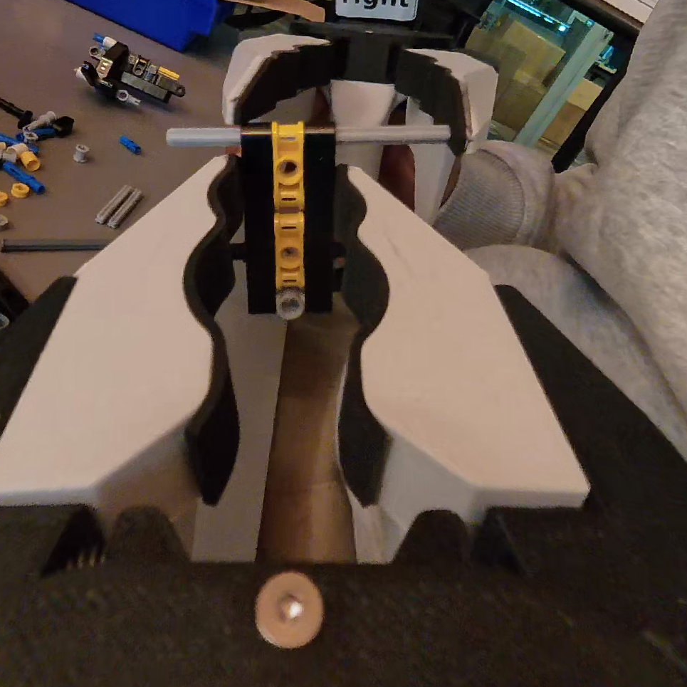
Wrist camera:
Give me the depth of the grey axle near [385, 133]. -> 13.6 cm
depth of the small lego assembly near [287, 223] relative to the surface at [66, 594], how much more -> 8.9 cm
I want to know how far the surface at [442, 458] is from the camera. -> 7.3 cm
